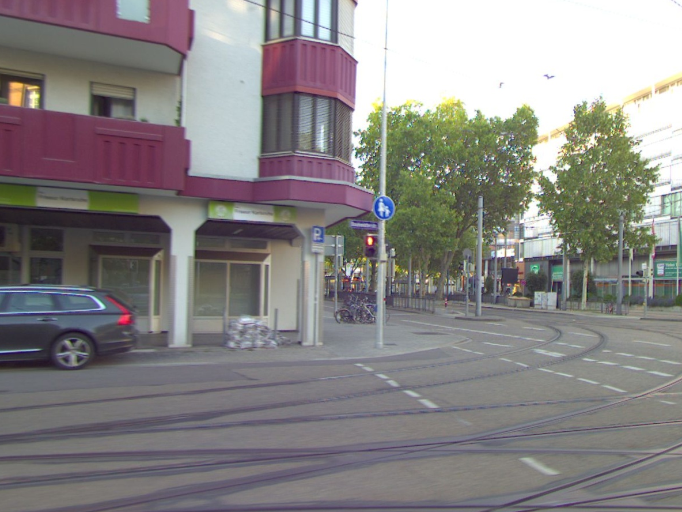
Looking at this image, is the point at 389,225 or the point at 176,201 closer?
the point at 176,201

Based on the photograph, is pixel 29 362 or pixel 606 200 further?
pixel 606 200

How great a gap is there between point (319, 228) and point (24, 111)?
22.0 feet

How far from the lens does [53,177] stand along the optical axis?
12.5m

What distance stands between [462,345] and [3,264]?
490 inches

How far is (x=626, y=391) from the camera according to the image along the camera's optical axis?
829 centimetres

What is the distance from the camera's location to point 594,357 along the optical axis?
12.1 m

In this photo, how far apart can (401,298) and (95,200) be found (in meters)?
30.2

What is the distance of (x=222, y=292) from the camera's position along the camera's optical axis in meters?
17.5

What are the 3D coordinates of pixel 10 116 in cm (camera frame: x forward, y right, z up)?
(1122, -622, 252)

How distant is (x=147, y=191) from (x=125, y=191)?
20.4 inches

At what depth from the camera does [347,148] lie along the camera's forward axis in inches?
584

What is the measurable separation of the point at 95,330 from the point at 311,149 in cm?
636

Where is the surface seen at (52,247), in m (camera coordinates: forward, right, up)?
(16.29, -7.97, 0.21)

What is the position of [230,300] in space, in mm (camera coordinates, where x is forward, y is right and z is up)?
(18791, -3584, -1408)

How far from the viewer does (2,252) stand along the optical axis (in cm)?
1928

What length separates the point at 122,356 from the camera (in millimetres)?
11351

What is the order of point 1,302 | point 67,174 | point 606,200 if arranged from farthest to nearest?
point 606,200 > point 67,174 > point 1,302

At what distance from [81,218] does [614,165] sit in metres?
35.6

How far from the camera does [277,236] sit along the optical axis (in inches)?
728

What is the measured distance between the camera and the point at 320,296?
14632mm

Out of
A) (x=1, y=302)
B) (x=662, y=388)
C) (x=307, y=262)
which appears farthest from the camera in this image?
(x=307, y=262)

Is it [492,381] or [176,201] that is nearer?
[492,381]
